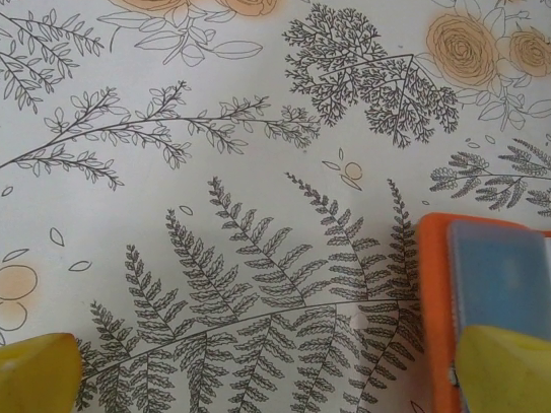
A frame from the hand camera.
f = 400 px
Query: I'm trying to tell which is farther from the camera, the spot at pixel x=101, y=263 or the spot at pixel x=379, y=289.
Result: spot at pixel x=379, y=289
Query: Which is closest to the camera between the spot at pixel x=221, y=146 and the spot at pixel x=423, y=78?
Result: spot at pixel x=221, y=146
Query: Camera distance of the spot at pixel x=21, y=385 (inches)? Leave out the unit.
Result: 2.8
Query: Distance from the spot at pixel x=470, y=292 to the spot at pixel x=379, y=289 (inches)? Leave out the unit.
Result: 1.2
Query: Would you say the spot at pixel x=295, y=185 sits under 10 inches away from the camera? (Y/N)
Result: Y
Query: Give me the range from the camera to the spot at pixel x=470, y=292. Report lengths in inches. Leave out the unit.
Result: 5.2
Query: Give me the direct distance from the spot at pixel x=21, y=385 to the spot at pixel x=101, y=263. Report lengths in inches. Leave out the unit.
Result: 2.3
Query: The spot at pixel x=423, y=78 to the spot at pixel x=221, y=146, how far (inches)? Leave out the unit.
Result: 4.0
